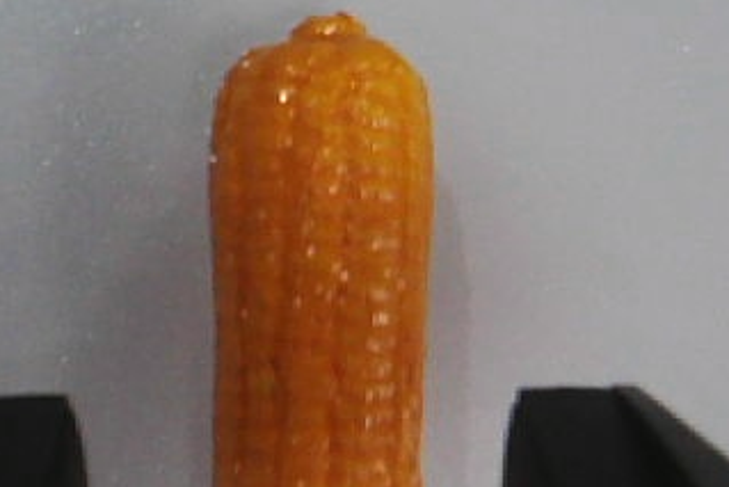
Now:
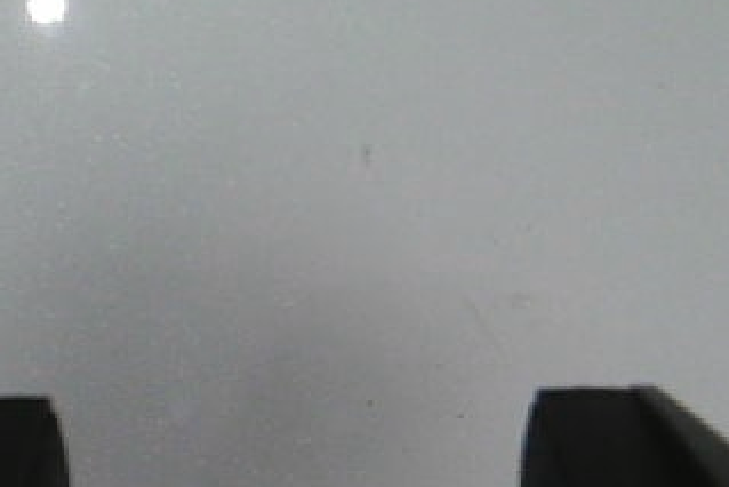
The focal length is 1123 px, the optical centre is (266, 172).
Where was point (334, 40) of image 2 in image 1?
hidden
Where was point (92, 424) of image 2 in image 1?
out of view
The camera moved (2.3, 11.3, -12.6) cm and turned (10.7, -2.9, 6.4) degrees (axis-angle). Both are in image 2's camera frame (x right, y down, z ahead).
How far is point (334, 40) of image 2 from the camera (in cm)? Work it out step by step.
Same point in image 1: hidden, so can't triangulate
Depth ≈ 36.1 cm
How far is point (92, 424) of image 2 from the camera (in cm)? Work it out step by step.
Same point in image 1: out of view, so can't triangulate
Depth ≈ 32.6 cm
